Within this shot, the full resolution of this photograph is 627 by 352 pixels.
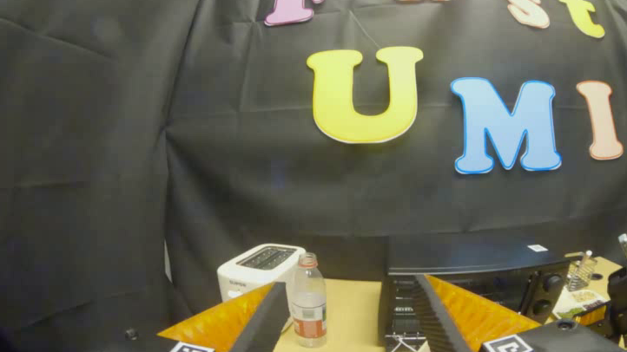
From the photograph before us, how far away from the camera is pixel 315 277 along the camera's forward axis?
44.7 cm

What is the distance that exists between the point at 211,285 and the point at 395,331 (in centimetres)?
68.5

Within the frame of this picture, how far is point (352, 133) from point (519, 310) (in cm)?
65.1

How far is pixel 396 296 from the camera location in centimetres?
41.8

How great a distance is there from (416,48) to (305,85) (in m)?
0.370

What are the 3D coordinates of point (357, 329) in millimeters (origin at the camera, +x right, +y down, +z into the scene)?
(84, 378, 507)

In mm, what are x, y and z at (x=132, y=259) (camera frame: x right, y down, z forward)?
(-547, 290, 669)

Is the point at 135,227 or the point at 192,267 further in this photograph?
the point at 192,267

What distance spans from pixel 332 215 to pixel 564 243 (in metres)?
0.762

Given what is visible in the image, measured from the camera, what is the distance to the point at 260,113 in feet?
2.714

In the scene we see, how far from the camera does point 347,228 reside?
77.4 cm

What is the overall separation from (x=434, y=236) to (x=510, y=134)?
1.357 ft

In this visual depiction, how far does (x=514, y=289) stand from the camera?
1.262 feet

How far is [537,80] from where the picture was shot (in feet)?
2.041

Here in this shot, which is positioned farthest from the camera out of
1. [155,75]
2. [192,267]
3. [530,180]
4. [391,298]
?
[192,267]

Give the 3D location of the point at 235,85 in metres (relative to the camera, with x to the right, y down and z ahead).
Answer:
(-0.262, -0.334, 0.847)

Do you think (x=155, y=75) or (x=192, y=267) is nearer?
(x=155, y=75)

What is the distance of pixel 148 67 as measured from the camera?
2.401 ft

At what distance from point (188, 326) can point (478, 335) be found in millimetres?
114

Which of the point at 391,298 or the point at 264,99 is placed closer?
the point at 391,298

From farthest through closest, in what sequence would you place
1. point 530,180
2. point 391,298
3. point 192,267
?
point 192,267
point 530,180
point 391,298

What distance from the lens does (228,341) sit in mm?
85

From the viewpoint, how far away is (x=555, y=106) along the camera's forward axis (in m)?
0.603
